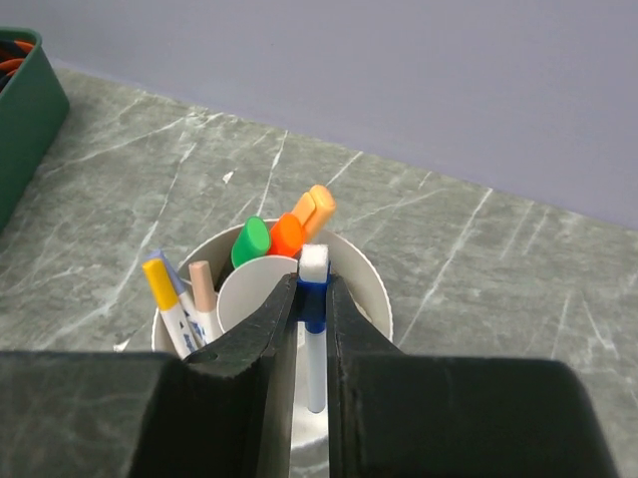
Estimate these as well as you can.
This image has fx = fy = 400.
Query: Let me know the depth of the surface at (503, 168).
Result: Roughly 40.7 centimeters from the viewpoint.
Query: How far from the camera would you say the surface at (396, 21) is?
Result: About 32.6 centimeters from the camera.
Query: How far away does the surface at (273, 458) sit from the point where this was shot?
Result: It's about 8.2 centimeters away.
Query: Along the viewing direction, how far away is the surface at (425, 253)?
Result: 38.6 centimeters, roughly.
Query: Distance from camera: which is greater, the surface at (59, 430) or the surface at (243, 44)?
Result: The surface at (243, 44) is further away.
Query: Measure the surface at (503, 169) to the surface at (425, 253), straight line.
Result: approx 12.6 centimeters
